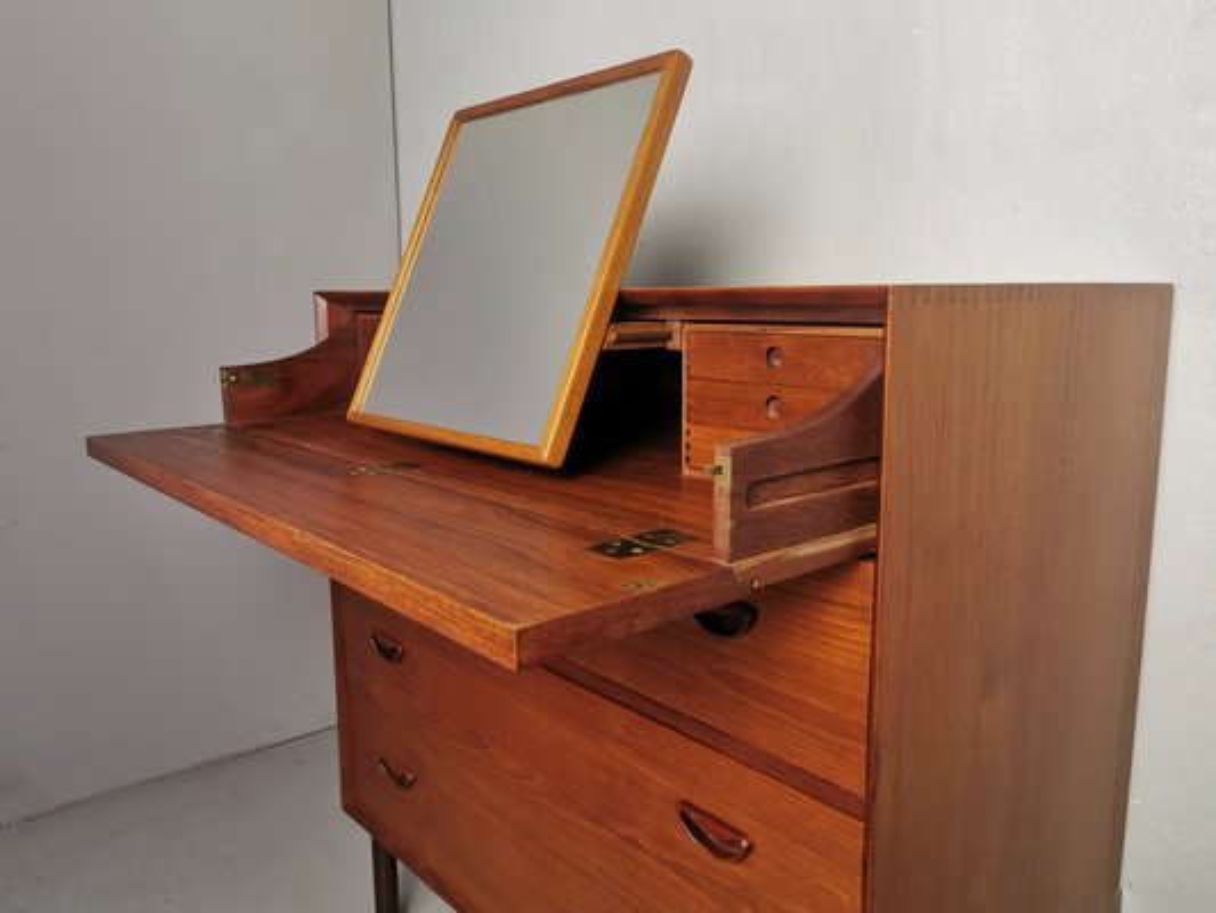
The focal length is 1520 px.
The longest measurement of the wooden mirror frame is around 1.6ft.
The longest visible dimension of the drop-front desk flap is 2.4ft.
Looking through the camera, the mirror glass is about 5.9ft away.
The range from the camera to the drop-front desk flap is 4.8ft.
